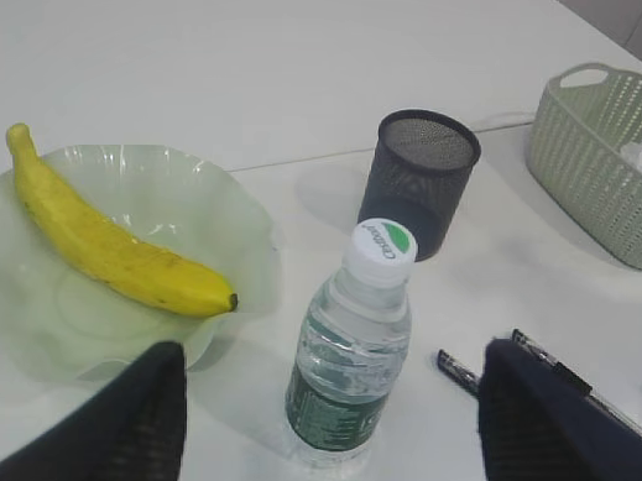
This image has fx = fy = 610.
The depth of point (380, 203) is 0.503 meters.
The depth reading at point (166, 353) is 0.111 meters.
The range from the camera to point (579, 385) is 0.455 meters.
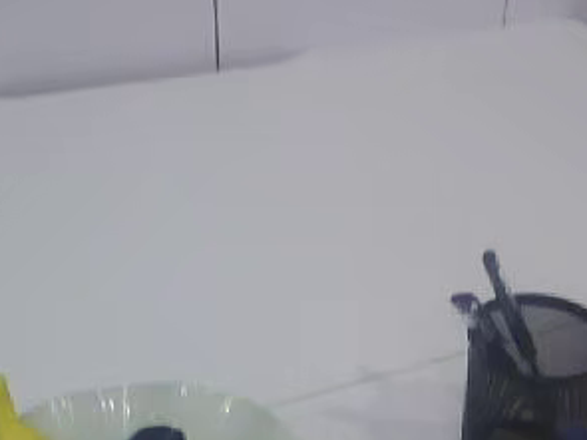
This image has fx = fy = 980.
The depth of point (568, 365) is 0.576 meters.
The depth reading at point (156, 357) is 0.702 meters.
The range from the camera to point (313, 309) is 0.750 meters.
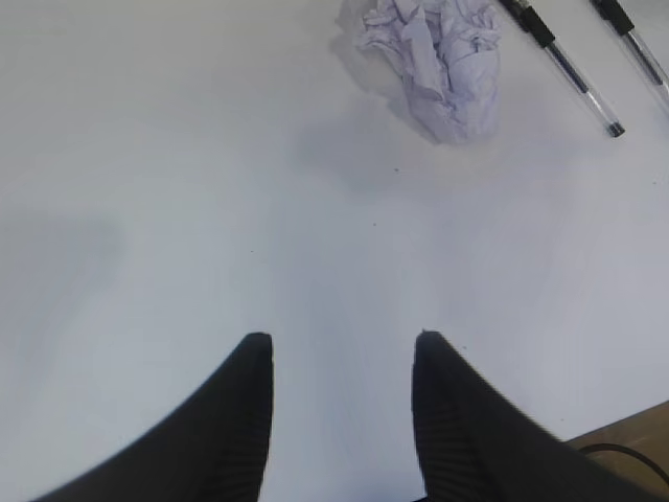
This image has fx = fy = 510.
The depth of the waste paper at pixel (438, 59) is 0.320 meters.
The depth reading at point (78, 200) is 0.308 meters.
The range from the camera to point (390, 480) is 0.322 meters.
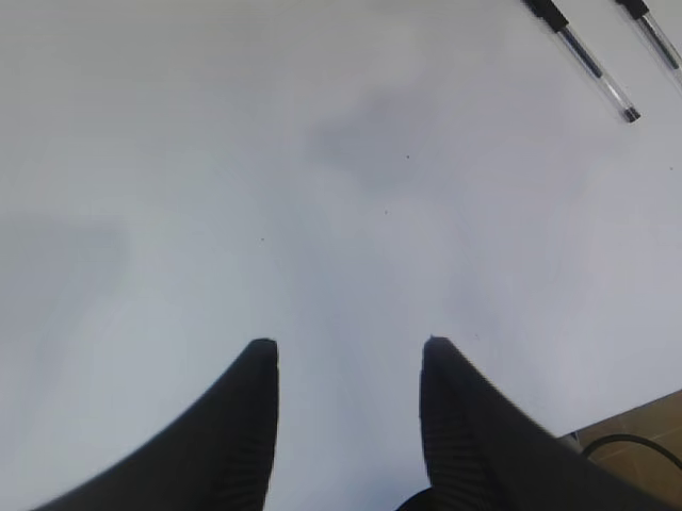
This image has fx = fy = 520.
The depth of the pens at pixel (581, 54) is 0.373 meters.
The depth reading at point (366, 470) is 0.324 meters.
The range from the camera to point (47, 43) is 0.319 meters.
